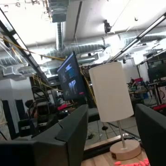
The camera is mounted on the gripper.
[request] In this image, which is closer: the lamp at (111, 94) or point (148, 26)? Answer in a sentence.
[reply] Of the lamp at (111, 94) and point (148, 26), nearest the camera position is the lamp at (111, 94).
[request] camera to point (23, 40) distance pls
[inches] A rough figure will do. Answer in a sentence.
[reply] The estimated depth of point (23, 40) from the camera is 172 inches.
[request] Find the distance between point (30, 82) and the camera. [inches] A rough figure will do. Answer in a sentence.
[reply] Looking through the camera, point (30, 82) is about 217 inches away.
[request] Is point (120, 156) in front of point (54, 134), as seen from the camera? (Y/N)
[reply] N.
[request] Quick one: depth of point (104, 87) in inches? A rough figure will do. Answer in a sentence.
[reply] Point (104, 87) has a depth from the camera of 25 inches.
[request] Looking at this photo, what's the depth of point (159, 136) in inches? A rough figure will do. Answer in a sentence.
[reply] Relative to the camera, point (159, 136) sits at a depth of 3 inches.
